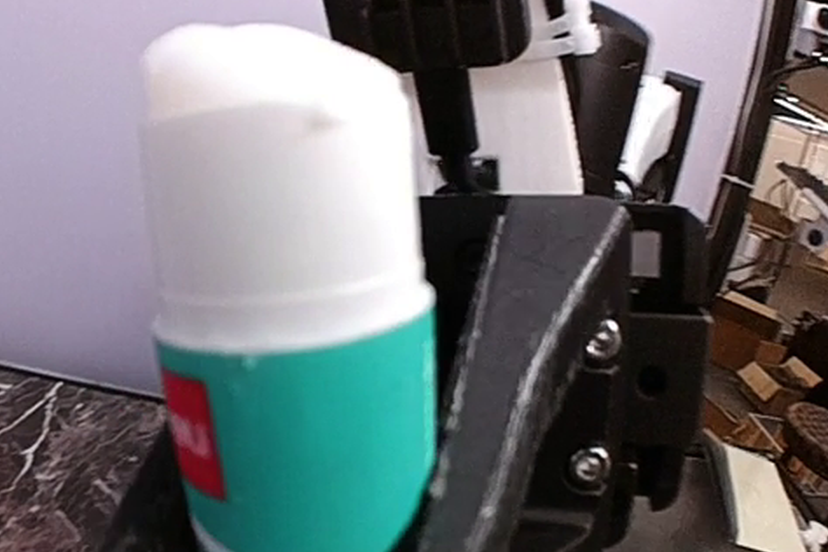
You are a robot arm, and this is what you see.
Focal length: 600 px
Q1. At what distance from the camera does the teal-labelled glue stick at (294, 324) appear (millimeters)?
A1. In camera coordinates, the teal-labelled glue stick at (294, 324) has a depth of 41 mm.

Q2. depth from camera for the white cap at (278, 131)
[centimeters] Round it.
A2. The white cap at (278, 131) appears at a camera distance of 4 cm.

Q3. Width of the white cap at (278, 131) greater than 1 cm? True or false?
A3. True

